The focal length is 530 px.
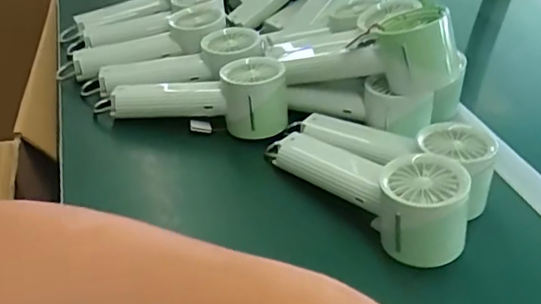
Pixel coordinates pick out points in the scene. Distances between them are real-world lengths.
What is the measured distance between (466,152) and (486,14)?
0.813 metres

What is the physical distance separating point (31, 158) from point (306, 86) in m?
0.294

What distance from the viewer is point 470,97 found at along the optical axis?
4.050 feet

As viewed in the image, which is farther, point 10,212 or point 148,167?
point 148,167

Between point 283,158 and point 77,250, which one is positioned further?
point 283,158

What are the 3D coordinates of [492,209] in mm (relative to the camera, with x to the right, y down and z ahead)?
(186, 48, 446)

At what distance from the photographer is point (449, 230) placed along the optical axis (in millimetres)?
369

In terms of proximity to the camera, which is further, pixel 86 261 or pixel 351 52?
pixel 351 52

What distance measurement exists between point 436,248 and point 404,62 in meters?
0.166

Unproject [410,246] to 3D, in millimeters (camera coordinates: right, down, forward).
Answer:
(102, 69, 387)

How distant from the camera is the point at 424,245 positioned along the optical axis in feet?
1.252

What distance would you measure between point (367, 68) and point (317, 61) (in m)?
0.049

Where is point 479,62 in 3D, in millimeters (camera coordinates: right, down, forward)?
(458, -196, 1168)

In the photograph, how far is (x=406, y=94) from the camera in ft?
1.567

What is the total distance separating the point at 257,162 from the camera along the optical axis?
499mm

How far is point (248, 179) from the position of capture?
0.510 metres

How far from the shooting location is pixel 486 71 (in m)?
1.164

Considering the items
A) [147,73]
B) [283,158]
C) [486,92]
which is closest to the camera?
[283,158]

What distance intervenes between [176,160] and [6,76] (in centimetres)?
70.1

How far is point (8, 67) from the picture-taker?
103.0 cm

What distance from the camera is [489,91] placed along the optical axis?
3.844 feet

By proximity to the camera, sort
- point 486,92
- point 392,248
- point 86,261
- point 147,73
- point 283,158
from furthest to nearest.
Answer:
point 486,92 > point 147,73 > point 283,158 > point 392,248 > point 86,261

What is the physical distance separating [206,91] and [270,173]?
103 mm
